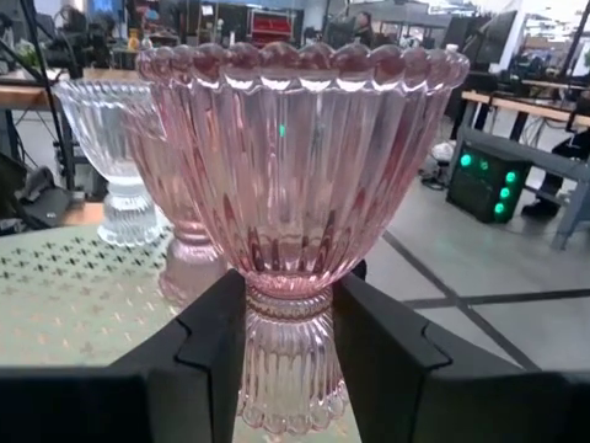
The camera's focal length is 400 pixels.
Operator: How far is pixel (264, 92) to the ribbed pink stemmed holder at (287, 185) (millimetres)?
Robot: around 18 mm
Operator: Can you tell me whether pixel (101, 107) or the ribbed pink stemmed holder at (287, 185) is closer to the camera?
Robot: the ribbed pink stemmed holder at (287, 185)
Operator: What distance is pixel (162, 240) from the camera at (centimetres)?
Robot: around 24.1 cm
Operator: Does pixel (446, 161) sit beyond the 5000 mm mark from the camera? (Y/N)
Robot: N
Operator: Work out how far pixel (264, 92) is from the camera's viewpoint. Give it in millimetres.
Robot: around 69 mm
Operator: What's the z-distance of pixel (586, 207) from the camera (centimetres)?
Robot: around 285.9 cm
